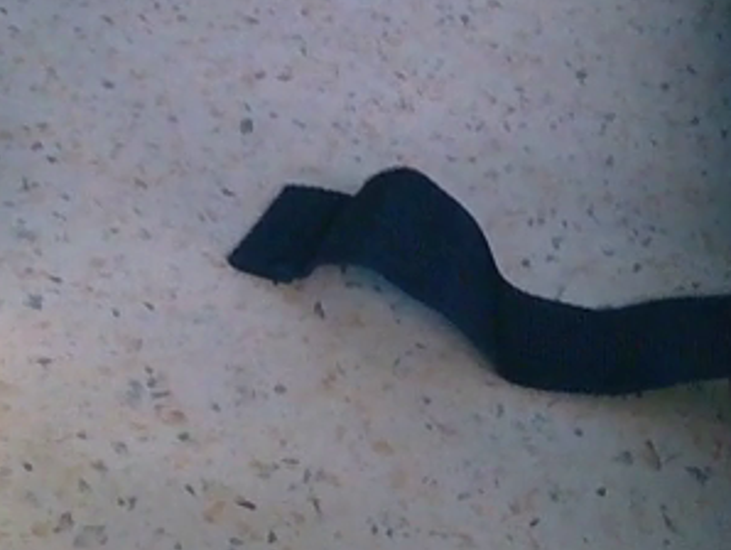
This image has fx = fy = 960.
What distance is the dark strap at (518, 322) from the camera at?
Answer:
21 cm.
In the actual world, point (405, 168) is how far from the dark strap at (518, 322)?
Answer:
5 cm.
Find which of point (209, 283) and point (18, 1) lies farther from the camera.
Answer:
Point (18, 1).
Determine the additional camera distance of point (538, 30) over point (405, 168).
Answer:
4 cm.
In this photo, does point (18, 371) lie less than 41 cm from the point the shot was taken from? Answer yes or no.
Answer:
Yes.
